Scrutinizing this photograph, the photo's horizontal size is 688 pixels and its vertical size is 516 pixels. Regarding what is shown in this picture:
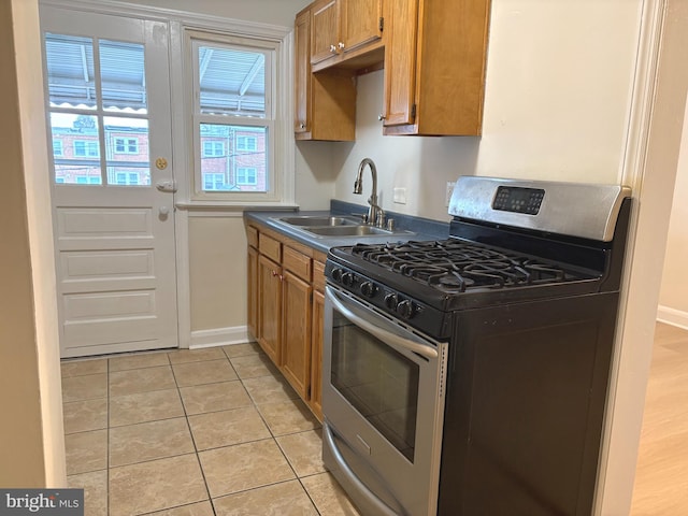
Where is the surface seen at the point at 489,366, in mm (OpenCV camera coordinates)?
(389, 289, 1343)

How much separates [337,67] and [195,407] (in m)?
2.06

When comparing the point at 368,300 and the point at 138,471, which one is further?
the point at 138,471

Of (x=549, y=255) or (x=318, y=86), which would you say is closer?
(x=549, y=255)

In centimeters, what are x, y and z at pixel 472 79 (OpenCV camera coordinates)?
(53, -74, 207)

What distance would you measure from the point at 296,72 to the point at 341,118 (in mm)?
455

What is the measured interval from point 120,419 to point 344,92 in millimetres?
2245

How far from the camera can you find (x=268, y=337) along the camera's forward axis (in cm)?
304

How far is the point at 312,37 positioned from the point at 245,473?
2414 millimetres

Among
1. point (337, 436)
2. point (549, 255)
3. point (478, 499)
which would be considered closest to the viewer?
point (478, 499)

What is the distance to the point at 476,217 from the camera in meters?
1.95

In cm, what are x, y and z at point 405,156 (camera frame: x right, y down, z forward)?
(33, -54, 270)

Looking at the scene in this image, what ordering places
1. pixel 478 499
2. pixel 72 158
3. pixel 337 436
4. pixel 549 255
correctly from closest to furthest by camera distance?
pixel 478 499, pixel 549 255, pixel 337 436, pixel 72 158

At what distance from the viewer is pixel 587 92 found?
1632 mm

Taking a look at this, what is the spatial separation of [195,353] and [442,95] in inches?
90.7

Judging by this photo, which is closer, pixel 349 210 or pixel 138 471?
pixel 138 471

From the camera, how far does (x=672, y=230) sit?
163 inches

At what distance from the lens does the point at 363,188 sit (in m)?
3.16

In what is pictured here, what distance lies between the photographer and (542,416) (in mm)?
1475

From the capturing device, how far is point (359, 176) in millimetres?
2838

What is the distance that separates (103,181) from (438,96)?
212 cm

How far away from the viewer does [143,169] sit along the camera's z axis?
3135mm

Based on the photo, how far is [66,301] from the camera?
3.10 meters
